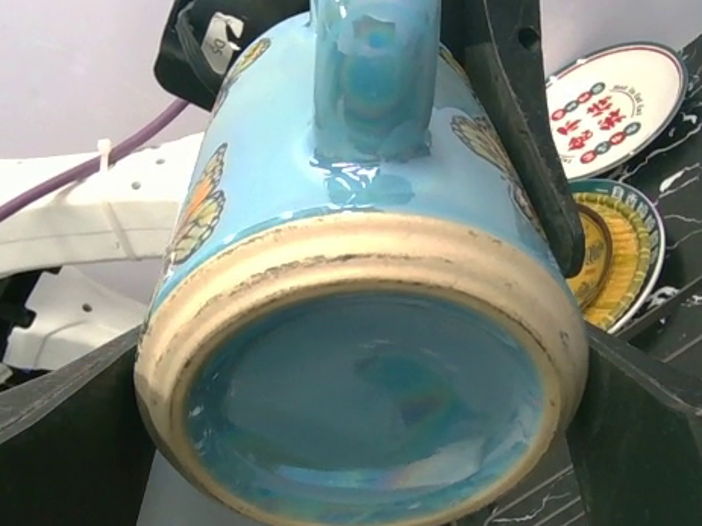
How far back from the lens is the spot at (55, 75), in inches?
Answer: It's about 25.7 in away.
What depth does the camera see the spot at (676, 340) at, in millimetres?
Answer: That's 485 mm.
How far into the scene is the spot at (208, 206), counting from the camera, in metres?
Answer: That's 0.113 m.
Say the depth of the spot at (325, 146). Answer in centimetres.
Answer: Approximately 10.7 cm.
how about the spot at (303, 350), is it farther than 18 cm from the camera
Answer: No
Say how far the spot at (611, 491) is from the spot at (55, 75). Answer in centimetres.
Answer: It comes to 67.6 cm.
